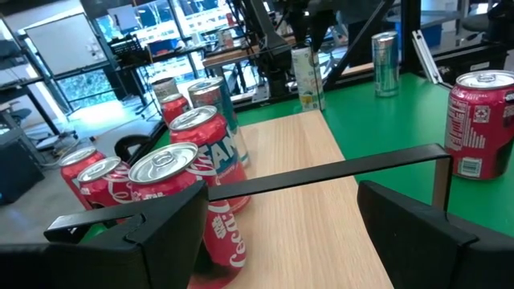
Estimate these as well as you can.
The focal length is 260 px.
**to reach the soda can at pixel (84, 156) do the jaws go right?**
no

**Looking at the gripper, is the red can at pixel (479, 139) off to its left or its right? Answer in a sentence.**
I'd say right.

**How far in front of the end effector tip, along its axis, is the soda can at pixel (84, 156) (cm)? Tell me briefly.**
Something like 26.7 centimetres.

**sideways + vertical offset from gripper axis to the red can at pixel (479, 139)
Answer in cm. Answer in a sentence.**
Move 24.4 centimetres right and 3.8 centimetres down.

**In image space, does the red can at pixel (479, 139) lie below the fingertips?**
No.

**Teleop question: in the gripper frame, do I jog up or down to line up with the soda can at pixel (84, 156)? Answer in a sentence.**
Move the gripper down.

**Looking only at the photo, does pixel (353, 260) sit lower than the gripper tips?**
Yes.

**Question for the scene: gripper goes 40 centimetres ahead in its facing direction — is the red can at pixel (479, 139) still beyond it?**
no

